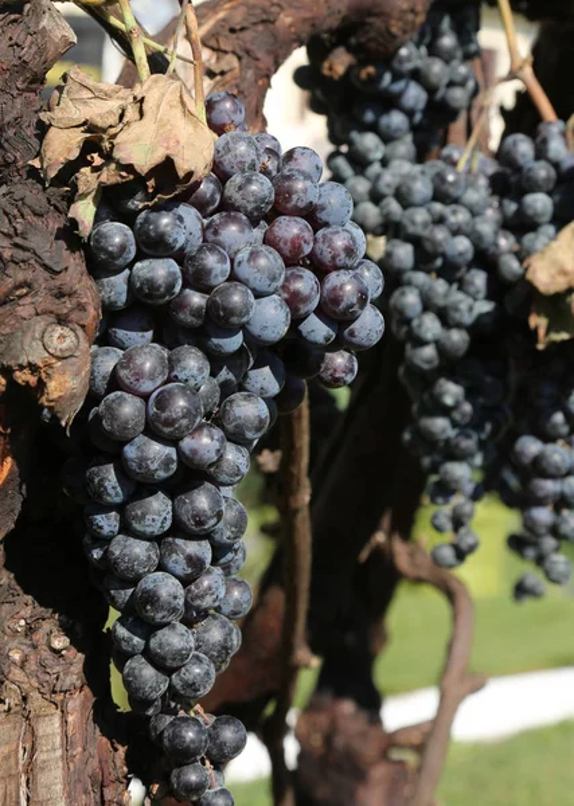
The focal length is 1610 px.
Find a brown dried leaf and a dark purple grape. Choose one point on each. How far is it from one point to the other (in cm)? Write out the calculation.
Brown dried leaf: pixel (166, 132), depth ≈ 44.5 cm
Dark purple grape: pixel (174, 410), depth ≈ 44.1 cm
Gap in the image plane ≈ 7.7 cm
Depth gap = 44.5 − 44.1 = 0.4 cm
Straight-line distance = √(gap in the image plane² + depth gap²) = √(7.7² + 0.4²) = 7.7 cm
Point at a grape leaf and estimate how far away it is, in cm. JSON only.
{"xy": [123, 139], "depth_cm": 44.5}
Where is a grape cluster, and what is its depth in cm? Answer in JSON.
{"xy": [205, 410], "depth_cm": 45.7}
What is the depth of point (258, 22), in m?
0.63
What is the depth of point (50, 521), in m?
0.51
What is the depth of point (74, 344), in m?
0.44
